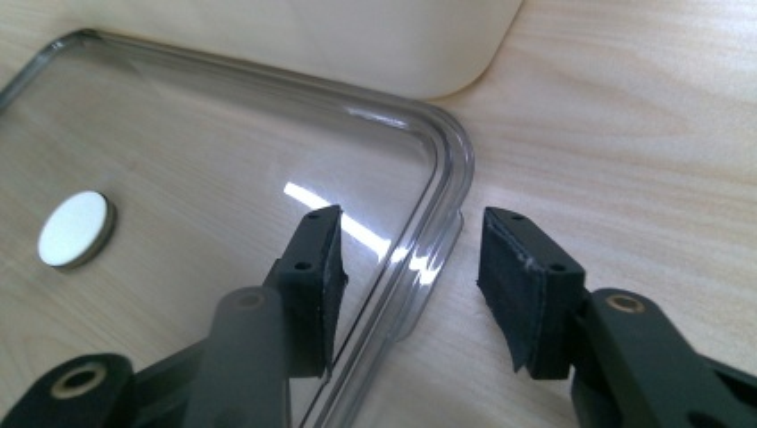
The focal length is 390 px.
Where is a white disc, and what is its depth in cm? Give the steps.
Position in the image: (77, 230)
Endpoints: (45, 261), (108, 198)
Size in the image = sqrt((108 - 45)^2 + (261 - 198)^2) = 89 px
True size: about 3.6 cm
Depth = focal length * true size / size in the image = 390 * 3.6 / 89 = 15.8 cm
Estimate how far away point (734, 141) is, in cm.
11.3
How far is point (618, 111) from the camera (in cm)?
12.7
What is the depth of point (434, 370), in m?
0.11
